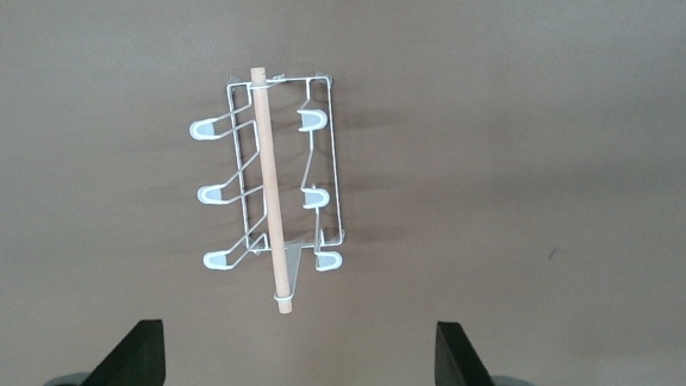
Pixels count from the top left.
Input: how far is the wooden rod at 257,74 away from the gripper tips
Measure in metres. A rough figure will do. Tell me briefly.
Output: Estimated at 0.31 metres.
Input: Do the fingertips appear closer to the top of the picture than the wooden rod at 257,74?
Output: No.
